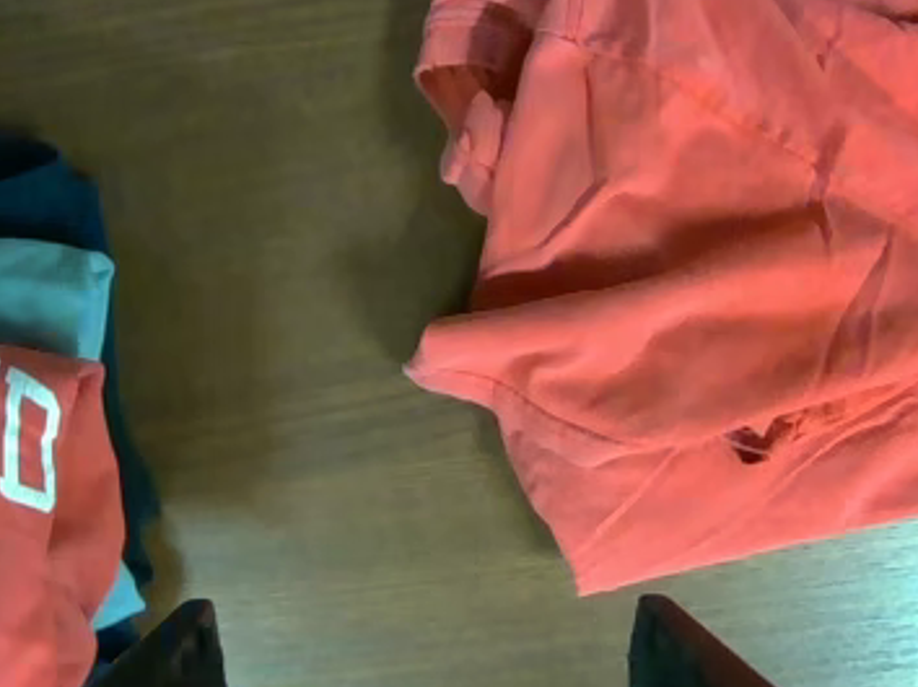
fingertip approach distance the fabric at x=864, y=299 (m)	0.243
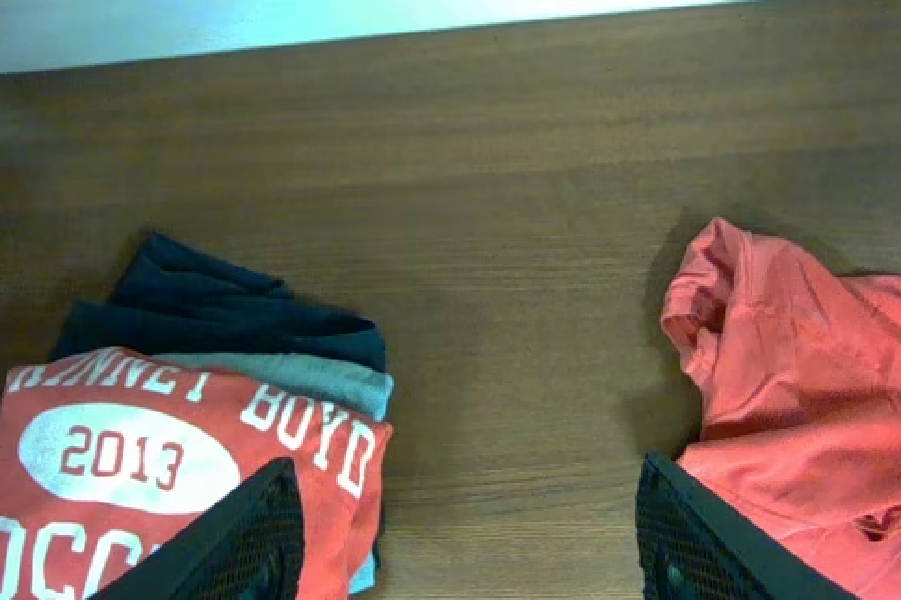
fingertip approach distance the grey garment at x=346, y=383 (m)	0.268
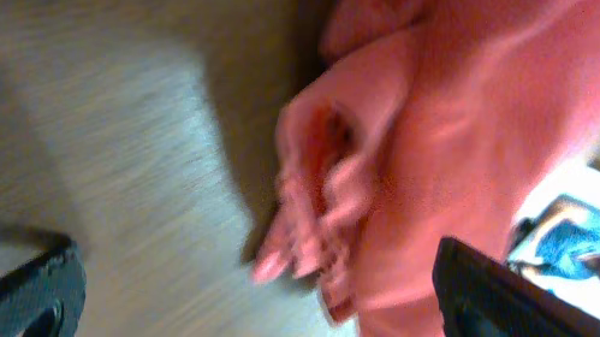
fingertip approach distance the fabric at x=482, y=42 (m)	0.027
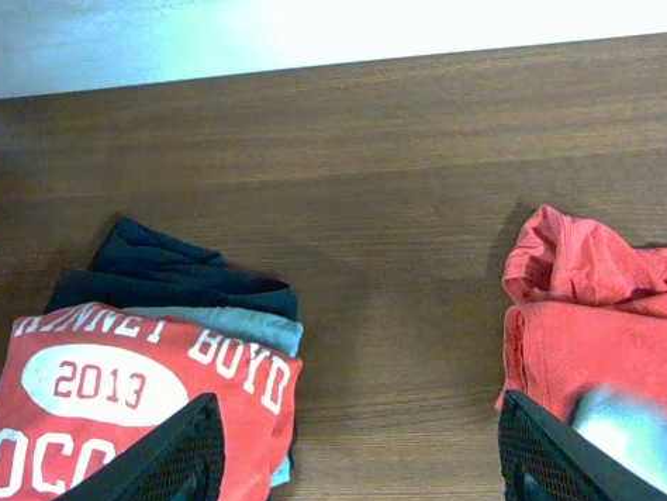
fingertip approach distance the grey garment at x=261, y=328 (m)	0.273
